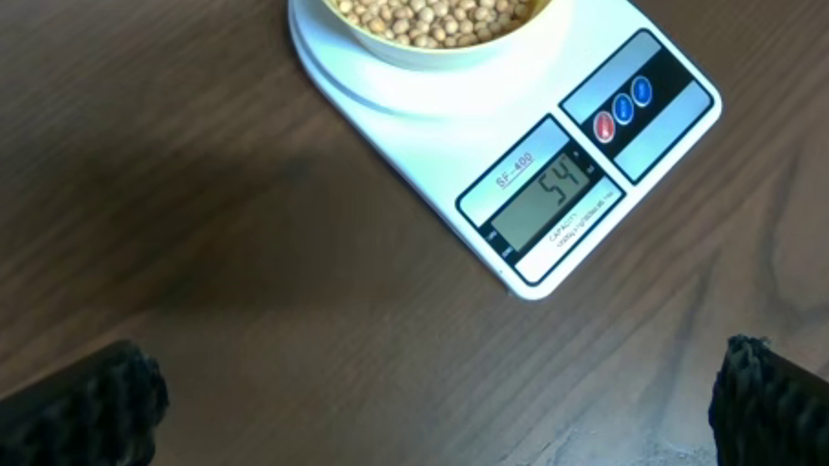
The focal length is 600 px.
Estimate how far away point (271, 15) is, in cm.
32.8
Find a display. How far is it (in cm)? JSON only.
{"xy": [554, 189], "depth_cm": 28.7}
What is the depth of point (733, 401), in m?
0.092
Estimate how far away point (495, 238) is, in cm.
27.7
